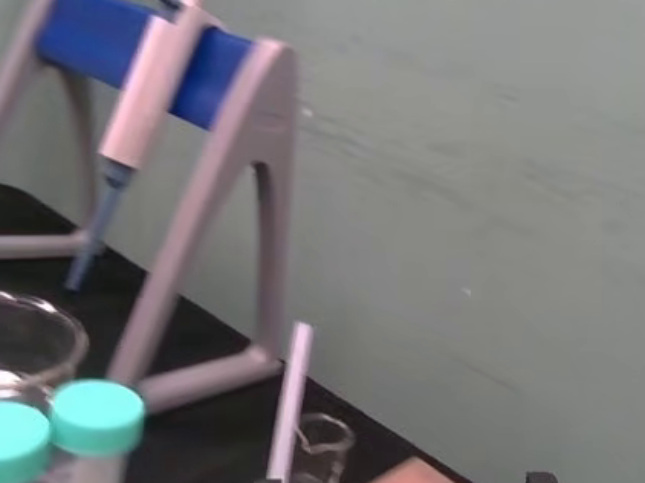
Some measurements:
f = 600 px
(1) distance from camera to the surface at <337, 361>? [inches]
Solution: 34.0 inches
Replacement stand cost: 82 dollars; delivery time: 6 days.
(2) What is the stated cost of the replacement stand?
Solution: 82 dollars
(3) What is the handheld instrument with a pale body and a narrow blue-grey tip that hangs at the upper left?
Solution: A pipette
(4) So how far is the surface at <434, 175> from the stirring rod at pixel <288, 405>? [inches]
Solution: 22.2 inches
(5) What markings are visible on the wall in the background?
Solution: The wall bears faint dark smudges and a few small pale specks.
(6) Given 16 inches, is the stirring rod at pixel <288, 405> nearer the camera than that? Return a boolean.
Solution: true
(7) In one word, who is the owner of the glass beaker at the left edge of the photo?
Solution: Unknown
